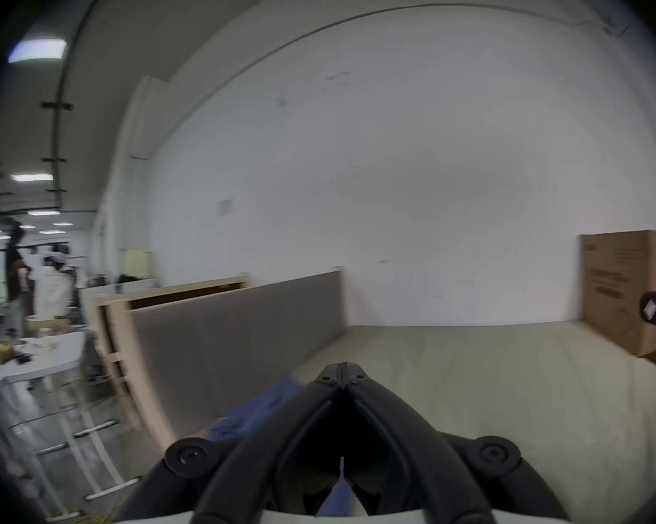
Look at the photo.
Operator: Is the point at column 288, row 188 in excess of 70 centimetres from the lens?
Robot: yes
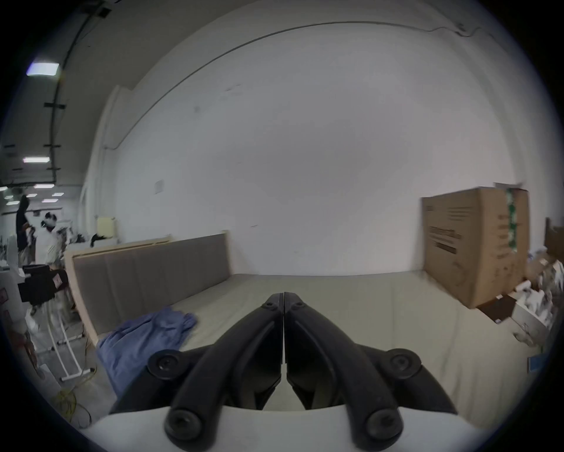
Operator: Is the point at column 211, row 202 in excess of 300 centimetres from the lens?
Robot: no
